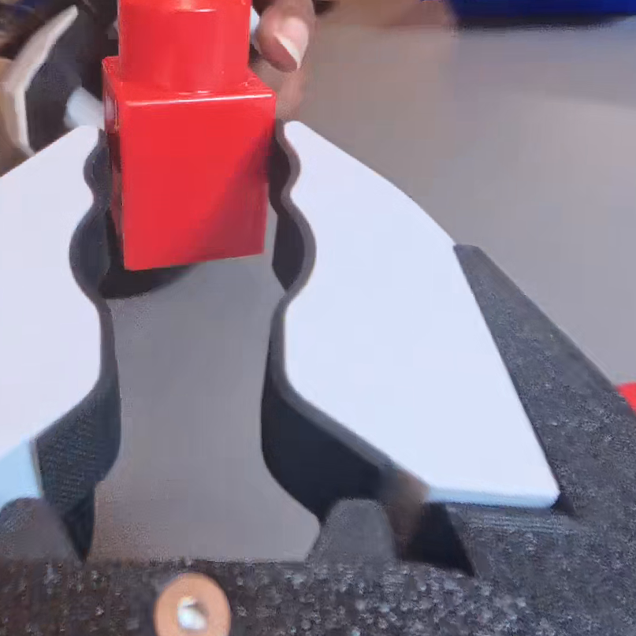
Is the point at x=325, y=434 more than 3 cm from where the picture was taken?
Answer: Yes
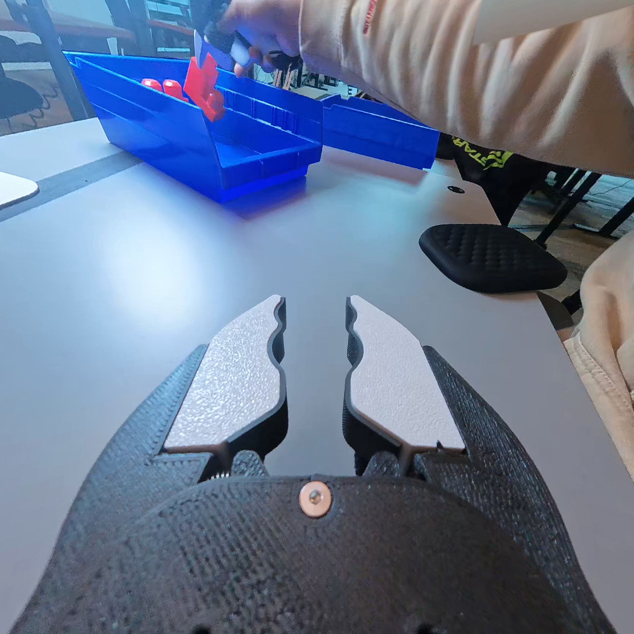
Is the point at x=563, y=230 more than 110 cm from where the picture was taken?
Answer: Yes
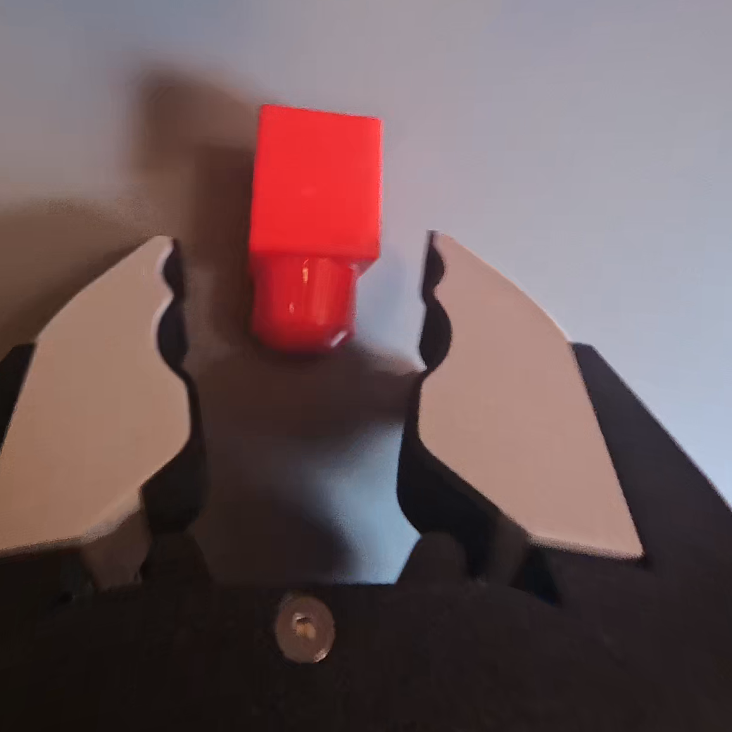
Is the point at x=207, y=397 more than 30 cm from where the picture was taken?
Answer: No
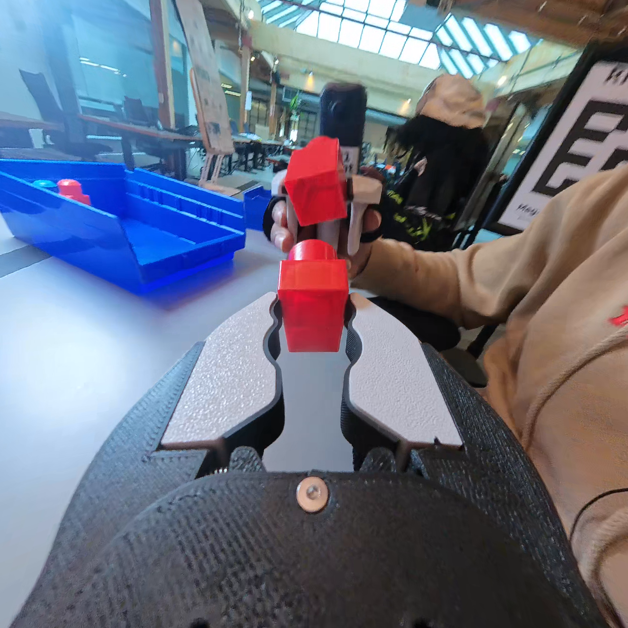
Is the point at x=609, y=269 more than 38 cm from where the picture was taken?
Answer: No
